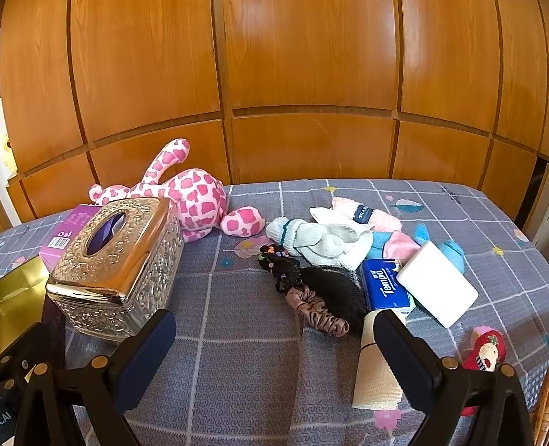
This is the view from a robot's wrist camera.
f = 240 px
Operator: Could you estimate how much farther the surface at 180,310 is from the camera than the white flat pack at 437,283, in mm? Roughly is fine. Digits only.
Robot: 46
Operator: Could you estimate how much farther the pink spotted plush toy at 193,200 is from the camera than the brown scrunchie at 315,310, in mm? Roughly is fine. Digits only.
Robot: 76
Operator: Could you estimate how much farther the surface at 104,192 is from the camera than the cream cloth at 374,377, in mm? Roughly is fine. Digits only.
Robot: 166
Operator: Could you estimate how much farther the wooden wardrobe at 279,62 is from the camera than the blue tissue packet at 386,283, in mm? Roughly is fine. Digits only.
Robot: 164
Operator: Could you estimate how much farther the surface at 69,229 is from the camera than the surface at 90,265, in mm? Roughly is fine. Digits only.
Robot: 66
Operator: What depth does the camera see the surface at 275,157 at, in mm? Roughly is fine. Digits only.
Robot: 548
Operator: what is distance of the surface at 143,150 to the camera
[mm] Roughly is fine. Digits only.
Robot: 506
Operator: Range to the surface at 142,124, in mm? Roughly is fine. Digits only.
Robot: 472
